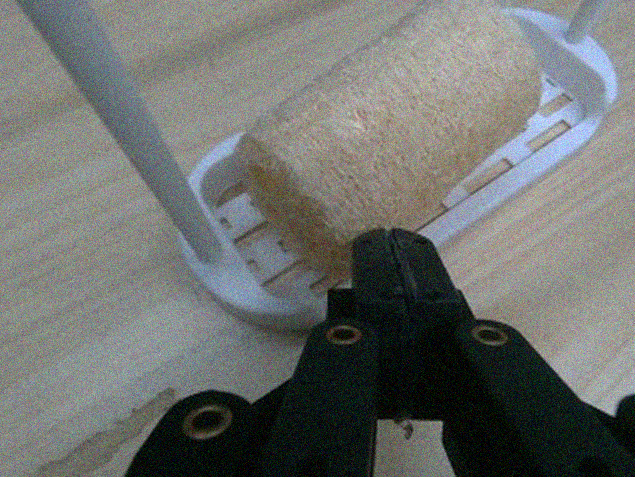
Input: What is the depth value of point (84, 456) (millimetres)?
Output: about 118 millimetres
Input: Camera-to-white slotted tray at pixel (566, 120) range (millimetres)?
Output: about 157 millimetres
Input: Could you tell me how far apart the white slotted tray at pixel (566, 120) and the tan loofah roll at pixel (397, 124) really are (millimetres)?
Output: about 93 millimetres
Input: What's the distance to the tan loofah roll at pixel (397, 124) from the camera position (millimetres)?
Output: about 105 millimetres
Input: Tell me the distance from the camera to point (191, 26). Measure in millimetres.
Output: about 189 millimetres
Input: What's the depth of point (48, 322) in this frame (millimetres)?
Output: about 134 millimetres
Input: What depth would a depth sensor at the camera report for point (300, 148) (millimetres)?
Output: about 100 millimetres
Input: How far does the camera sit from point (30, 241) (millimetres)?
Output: about 147 millimetres
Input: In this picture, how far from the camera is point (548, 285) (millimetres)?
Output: about 132 millimetres
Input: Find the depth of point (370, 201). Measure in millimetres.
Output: about 104 millimetres
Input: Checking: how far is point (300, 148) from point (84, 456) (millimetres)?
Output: about 99 millimetres
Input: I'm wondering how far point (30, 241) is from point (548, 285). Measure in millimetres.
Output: about 168 millimetres
